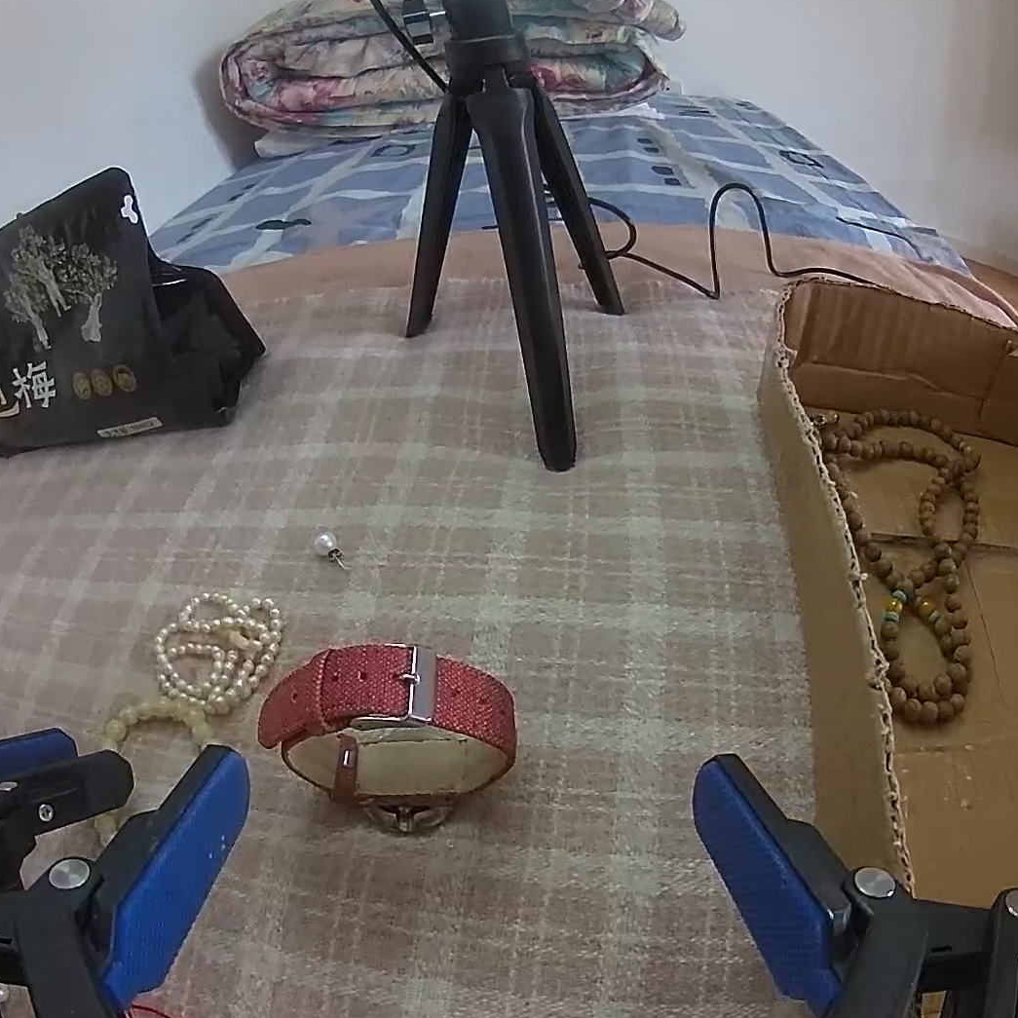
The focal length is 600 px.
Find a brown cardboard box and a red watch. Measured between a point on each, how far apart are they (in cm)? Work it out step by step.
Brown cardboard box: pixel (928, 798), depth ~ 12.5 cm
Red watch: pixel (398, 732), depth ~ 12.5 cm
Gap in the image plane ~ 15.0 cm
Depth gap = 12.5 - 12.5 = 0.0 cm
Distance = sqrt(gap in the image plane**2 + depth gap**2) = sqrt(15.0**2 + 0.0**2) = 15.0 cm
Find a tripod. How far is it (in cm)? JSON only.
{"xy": [496, 98], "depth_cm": 16.8}
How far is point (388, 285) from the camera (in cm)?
35.0
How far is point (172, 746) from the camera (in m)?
0.180
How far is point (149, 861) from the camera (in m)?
0.071
